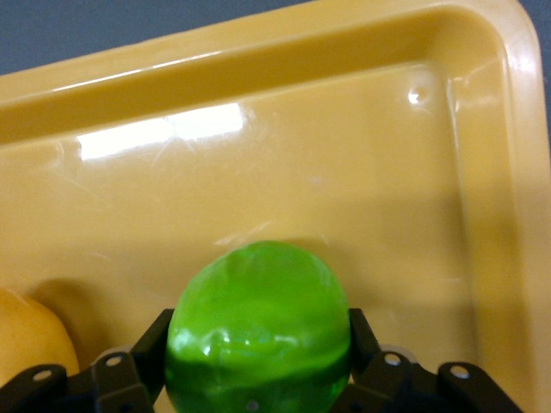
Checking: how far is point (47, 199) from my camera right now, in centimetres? It's 18.5 centimetres away.
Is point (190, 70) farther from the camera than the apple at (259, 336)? yes
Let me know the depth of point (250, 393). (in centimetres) Close to 10.7 centimetres.
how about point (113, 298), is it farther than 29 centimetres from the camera no
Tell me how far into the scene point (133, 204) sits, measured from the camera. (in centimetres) It's about 18.0 centimetres away.
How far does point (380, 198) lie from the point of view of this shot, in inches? Somewhere near 6.5 inches.
